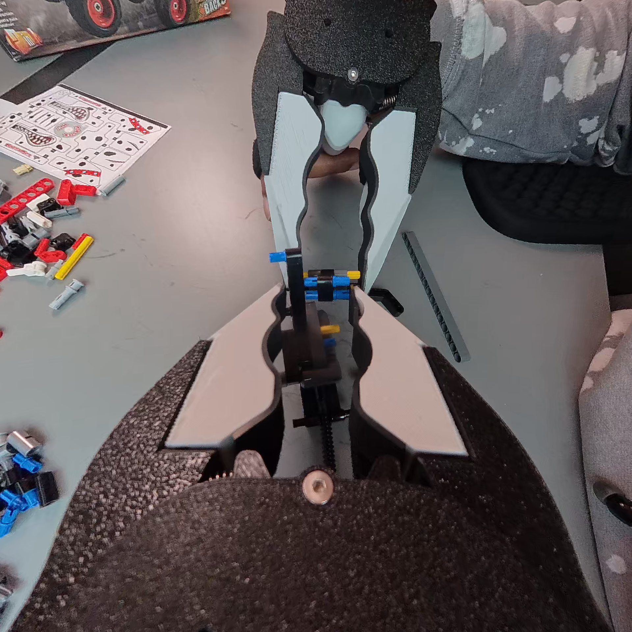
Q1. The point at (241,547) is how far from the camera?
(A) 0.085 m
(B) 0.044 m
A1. B

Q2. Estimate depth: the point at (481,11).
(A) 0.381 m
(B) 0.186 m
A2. B

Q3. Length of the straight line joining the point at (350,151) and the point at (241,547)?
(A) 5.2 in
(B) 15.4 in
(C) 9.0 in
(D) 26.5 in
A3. C

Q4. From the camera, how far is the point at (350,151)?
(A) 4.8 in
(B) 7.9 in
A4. B

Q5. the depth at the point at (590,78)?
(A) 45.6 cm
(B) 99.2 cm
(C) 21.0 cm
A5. C

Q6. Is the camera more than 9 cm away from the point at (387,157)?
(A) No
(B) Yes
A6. B

